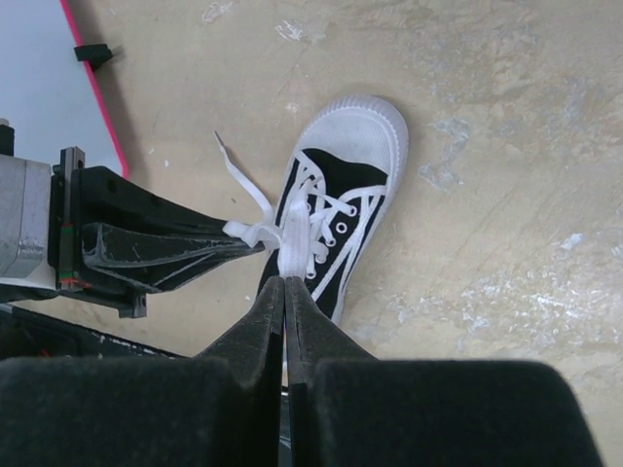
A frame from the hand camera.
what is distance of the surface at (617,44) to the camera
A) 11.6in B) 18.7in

A) 11.6in

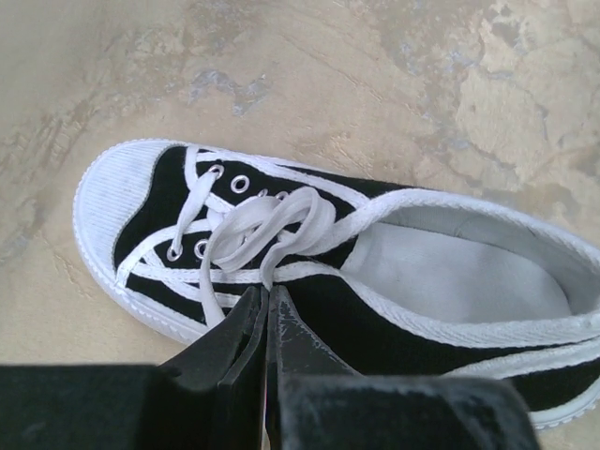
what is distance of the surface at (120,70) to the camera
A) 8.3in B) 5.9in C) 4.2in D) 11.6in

D) 11.6in

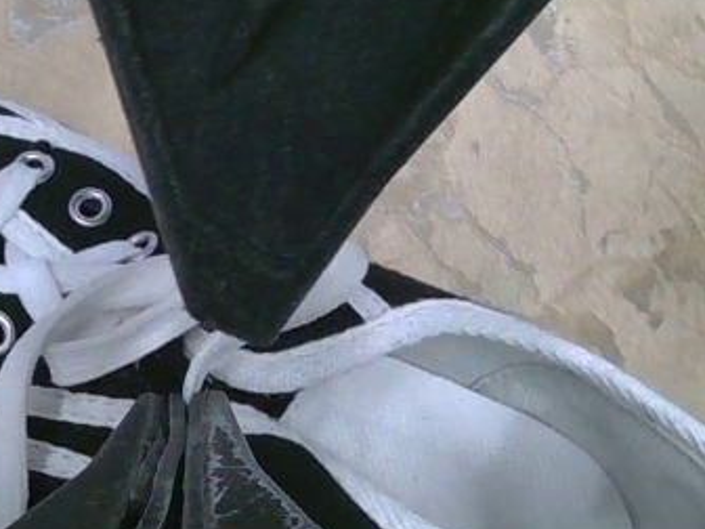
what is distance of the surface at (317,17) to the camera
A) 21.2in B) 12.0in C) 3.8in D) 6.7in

C) 3.8in

